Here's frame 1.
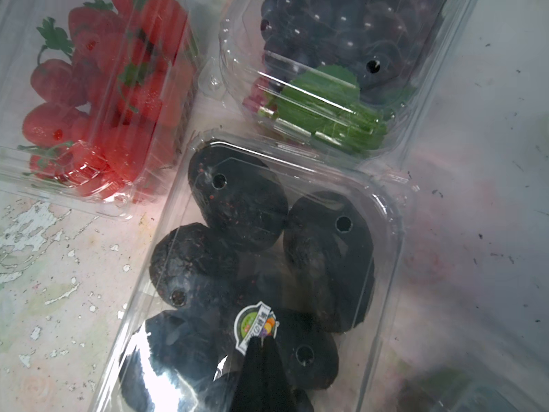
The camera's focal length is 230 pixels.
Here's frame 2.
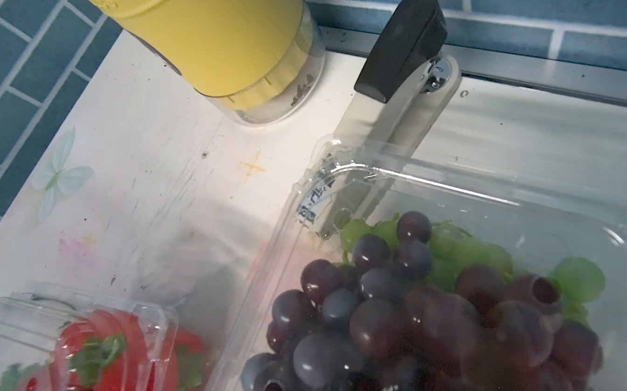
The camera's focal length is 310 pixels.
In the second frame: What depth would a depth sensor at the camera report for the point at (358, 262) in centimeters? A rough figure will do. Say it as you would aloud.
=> Fourteen centimetres
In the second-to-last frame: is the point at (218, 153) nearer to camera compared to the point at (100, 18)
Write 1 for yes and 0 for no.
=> 1
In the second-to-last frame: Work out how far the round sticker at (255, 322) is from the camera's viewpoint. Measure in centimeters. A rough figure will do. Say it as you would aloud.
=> Twelve centimetres
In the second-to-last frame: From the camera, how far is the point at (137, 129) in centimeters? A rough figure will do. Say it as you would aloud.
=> Seventeen centimetres
